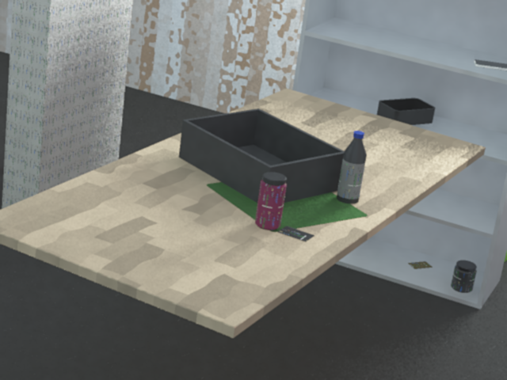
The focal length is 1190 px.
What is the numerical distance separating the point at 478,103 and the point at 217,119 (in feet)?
4.474

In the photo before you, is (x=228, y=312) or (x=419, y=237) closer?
(x=228, y=312)

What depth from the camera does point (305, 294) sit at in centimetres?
442.8

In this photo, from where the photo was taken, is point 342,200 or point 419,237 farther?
point 419,237

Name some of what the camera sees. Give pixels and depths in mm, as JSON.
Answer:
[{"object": "card", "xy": [295, 233], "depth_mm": 3183}, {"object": "jar", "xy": [271, 201], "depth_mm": 3145}]

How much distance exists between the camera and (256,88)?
6.096 metres

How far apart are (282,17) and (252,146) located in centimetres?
228.1

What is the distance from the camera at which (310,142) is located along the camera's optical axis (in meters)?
3.568

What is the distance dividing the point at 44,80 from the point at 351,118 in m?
1.159

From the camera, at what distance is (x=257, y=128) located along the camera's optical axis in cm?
374.1

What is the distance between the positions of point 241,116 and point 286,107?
0.511m

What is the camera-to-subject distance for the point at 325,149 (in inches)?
138.60

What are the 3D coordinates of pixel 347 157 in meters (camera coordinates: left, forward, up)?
(-0.266, 3.382, 0.093)

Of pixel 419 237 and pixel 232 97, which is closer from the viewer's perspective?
pixel 419 237

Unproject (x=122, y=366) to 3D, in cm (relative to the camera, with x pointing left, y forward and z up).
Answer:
(41.7, 379.6, -56.4)

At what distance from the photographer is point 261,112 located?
3714 mm

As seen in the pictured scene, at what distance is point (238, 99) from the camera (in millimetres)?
6158

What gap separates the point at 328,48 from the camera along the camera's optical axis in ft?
15.606
